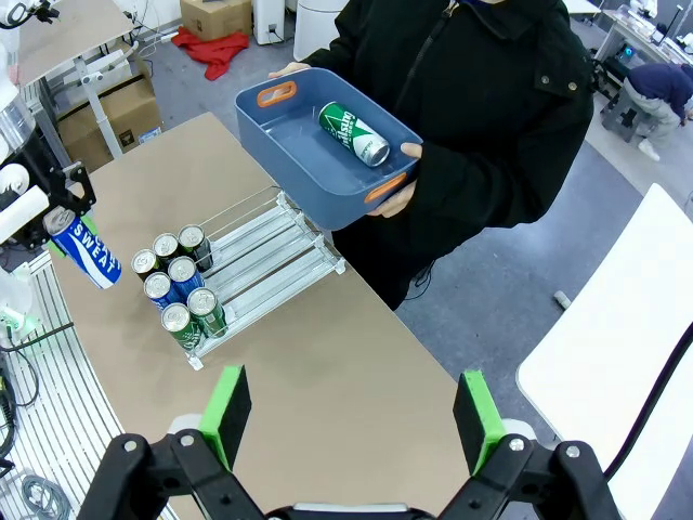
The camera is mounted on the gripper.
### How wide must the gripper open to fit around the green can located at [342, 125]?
I'd estimate 5.3 cm.

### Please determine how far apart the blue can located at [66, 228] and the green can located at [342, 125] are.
46.5 cm

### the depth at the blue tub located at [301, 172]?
That's 54.6 cm.

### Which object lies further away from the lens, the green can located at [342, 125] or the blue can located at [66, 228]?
The green can sits farther back.

